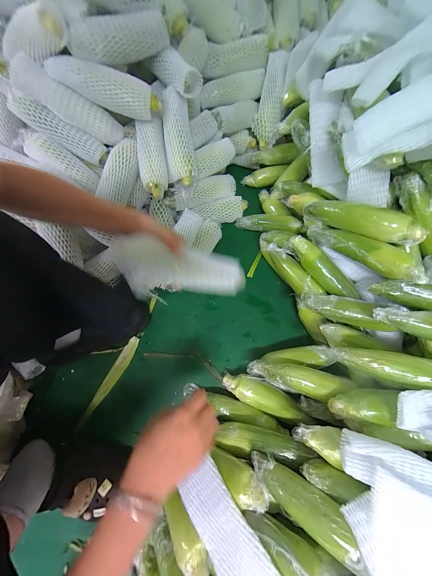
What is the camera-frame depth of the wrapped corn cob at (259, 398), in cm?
47.7
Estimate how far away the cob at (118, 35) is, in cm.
41.9
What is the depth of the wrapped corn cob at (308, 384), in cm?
44.8
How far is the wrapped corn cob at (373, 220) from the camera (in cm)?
43.7
